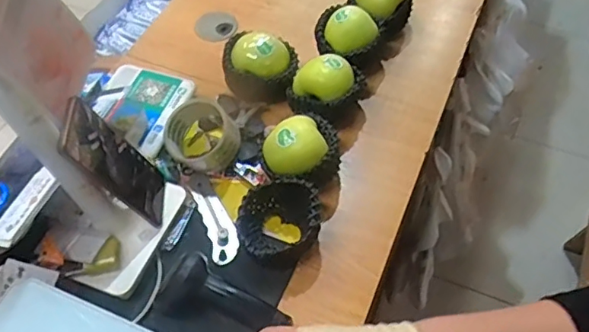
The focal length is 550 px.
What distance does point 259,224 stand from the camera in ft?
2.179

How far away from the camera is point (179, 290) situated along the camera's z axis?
0.559 m

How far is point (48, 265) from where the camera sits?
1.919ft

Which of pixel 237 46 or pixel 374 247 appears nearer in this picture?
pixel 374 247

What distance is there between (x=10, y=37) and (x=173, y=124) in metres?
0.280

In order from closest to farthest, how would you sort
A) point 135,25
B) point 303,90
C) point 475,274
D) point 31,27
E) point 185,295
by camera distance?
point 31,27 → point 185,295 → point 303,90 → point 135,25 → point 475,274

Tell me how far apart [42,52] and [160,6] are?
1.620 feet

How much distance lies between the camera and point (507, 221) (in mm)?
1719

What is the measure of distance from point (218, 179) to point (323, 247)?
0.162 metres

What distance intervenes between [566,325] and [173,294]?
1.210ft

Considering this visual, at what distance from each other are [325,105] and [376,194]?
13.2cm

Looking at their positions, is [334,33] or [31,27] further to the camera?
[334,33]

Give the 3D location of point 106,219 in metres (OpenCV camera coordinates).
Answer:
(-0.212, 0.061, 0.622)

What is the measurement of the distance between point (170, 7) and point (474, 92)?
565mm

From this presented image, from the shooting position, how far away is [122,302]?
0.617 meters

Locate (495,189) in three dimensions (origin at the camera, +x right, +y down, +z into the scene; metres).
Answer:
(0.632, 0.076, 1.736)

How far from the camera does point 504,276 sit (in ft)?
5.355

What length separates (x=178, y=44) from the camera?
86.1 cm

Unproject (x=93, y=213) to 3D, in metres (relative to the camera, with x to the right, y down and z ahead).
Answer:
(-0.221, 0.053, 0.608)

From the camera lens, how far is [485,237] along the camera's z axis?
1.668 metres

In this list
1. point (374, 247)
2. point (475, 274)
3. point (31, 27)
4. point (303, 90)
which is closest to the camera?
point (31, 27)

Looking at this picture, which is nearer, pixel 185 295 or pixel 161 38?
pixel 185 295

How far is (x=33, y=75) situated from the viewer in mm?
492
